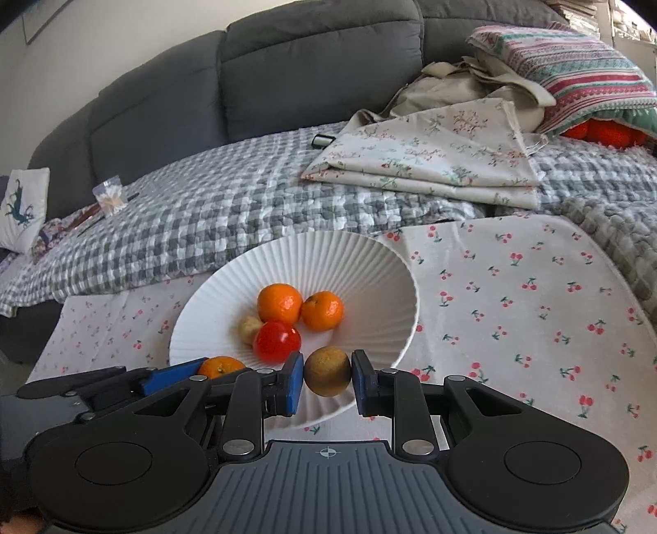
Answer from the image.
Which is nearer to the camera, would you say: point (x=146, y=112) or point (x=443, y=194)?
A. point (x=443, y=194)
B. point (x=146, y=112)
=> A.
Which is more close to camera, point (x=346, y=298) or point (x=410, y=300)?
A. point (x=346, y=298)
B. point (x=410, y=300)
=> B.
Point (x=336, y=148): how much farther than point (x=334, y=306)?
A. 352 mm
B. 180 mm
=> B.
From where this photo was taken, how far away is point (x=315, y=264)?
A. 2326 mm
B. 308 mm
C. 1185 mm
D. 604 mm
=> B.
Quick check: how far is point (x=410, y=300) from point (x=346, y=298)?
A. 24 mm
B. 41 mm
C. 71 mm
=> C.
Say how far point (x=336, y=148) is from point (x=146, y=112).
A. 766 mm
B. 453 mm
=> A.
